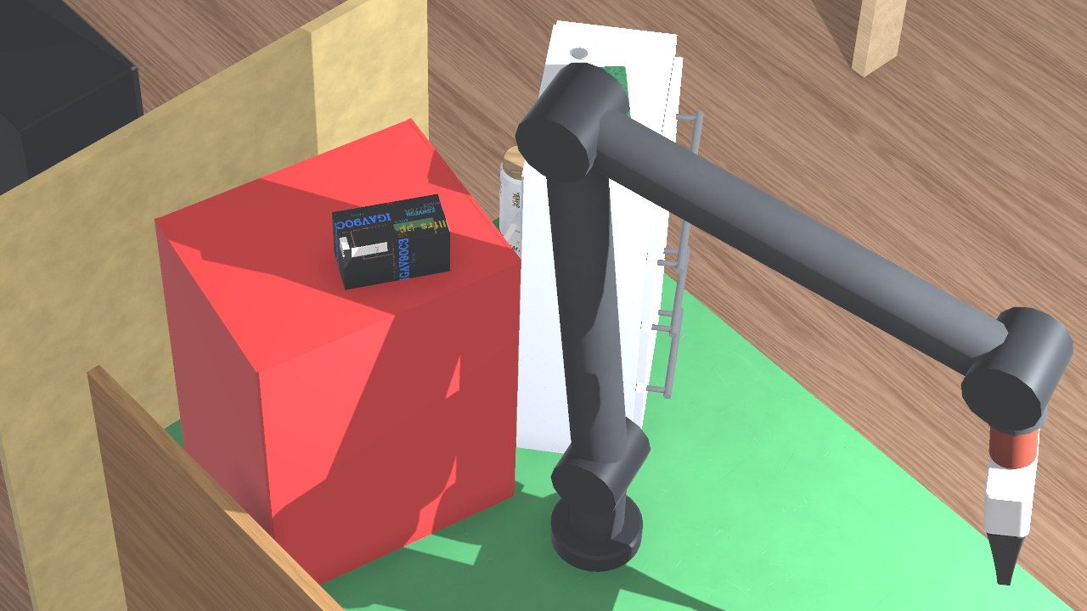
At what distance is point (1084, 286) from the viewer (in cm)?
507.7

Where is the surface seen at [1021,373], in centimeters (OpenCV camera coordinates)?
(52.0, 7.4, 281.6)

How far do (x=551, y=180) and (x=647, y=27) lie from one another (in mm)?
2604

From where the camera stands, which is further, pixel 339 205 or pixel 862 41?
pixel 862 41

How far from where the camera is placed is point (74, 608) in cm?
429.8

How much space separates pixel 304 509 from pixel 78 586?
1.103 meters

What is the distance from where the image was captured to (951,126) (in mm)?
5357

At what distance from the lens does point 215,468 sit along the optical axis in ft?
11.252

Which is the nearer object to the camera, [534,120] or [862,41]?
[534,120]

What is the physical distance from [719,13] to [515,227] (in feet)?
6.332

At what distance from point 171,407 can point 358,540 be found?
2.736 feet

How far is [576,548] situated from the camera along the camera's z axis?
3.435 metres

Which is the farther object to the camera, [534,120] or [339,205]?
[339,205]

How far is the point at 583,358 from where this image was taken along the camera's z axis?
3.173m

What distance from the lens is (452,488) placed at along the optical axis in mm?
3438

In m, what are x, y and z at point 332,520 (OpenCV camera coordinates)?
(-0.272, 0.278, 3.340)

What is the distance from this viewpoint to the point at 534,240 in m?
3.262

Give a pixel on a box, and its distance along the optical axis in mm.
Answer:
(391, 241), 3090 mm
